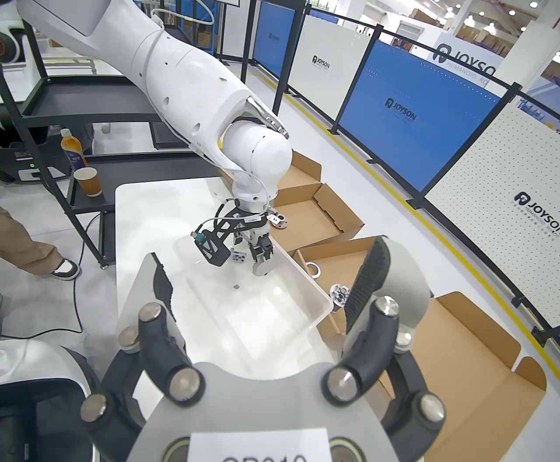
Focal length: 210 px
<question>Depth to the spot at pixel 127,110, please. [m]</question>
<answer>0.615</answer>
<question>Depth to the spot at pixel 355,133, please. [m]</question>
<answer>2.193</answer>
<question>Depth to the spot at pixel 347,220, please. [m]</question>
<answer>0.647</answer>
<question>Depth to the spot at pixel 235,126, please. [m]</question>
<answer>0.307</answer>
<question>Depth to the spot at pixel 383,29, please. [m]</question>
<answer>1.741</answer>
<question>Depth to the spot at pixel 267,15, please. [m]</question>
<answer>2.846</answer>
